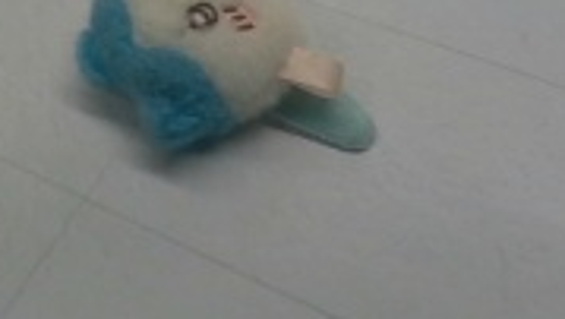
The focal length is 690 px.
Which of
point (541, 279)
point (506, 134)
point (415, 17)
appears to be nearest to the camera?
point (541, 279)

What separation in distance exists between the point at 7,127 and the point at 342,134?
99mm

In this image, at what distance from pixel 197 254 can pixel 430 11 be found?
0.11 meters

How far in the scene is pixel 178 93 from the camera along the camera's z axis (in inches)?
6.95

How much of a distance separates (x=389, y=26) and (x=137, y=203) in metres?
0.10

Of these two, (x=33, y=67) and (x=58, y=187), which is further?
(x=33, y=67)

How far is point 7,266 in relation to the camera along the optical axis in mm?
177

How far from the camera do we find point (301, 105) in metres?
0.20

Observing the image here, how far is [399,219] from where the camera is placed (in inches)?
7.31

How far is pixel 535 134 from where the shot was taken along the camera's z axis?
20.0cm

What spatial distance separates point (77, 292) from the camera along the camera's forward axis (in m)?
0.17

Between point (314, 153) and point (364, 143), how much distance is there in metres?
0.01

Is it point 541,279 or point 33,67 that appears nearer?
point 541,279

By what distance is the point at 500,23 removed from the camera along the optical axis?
220 mm

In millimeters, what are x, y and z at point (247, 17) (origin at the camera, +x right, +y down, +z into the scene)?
(-10, -37, 180)

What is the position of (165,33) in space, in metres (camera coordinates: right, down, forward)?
(-0.031, -0.033, 0.178)

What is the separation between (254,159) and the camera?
0.638 ft
